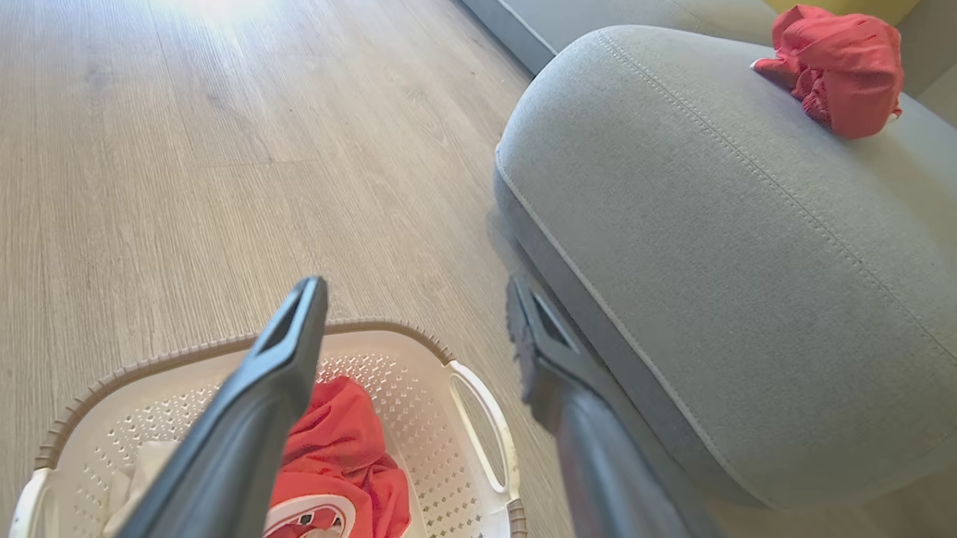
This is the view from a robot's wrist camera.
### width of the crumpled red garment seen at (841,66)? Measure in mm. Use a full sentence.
Measured across, the crumpled red garment seen at (841,66) comes to 135 millimetres.

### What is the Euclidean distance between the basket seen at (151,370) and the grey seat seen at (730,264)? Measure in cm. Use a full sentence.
The straight-line distance between the basket seen at (151,370) and the grey seat seen at (730,264) is 49.9 centimetres.

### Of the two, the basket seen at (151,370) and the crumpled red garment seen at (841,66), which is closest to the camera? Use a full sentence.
The basket seen at (151,370) and the crumpled red garment seen at (841,66) differ in depth, and the closer of them is the basket.

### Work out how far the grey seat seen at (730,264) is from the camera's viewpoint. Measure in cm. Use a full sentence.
Relative to the camera, the grey seat seen at (730,264) sits at a depth of 43.0 centimetres.

